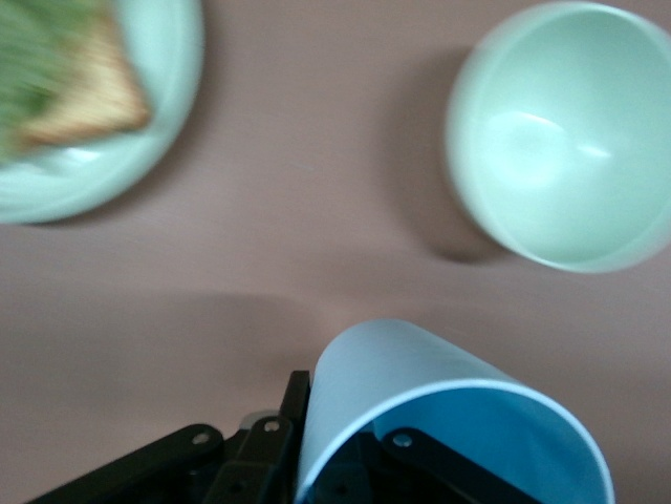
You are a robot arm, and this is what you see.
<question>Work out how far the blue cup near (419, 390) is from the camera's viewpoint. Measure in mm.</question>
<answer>106 mm.</answer>
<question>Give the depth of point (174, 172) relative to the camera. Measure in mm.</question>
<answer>Looks like 239 mm.</answer>
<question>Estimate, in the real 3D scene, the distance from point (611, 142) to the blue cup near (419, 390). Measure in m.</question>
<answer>roughly 0.223 m</answer>
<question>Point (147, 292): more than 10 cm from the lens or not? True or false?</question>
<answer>true</answer>
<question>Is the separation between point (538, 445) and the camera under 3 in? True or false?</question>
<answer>false</answer>
